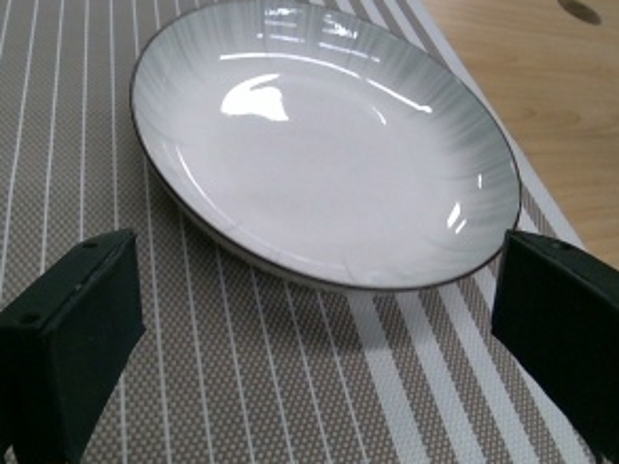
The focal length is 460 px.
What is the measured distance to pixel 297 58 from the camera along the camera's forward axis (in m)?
0.259

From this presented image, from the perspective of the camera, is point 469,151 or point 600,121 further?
point 600,121

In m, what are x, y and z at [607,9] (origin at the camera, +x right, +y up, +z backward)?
(0.314, 0.236, -0.504)

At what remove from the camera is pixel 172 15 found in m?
0.264

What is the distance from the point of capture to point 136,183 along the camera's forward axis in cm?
18.9

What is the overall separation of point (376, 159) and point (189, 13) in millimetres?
116

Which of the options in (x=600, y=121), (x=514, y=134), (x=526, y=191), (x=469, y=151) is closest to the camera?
(x=469, y=151)

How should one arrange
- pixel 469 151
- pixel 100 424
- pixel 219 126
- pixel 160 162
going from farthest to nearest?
pixel 469 151 > pixel 219 126 > pixel 160 162 > pixel 100 424

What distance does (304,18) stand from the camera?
25.6cm

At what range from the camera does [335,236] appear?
20.3 cm

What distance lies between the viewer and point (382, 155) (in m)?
0.243

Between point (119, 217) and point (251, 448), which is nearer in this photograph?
point (251, 448)

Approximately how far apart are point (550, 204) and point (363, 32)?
0.145 m

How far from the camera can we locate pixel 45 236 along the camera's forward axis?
0.163m

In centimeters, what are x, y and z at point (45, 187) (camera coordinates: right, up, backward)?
(-10.5, 1.8, -17.5)

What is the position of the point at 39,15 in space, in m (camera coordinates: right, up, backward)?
(-0.141, 0.113, -0.229)

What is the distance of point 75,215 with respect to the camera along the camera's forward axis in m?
0.172

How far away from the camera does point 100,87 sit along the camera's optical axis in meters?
0.214

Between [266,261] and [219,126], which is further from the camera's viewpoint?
[219,126]

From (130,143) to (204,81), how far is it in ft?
0.163

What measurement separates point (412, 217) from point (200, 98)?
4.54 inches

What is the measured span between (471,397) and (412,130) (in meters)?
0.139

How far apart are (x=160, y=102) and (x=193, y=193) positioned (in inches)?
1.84
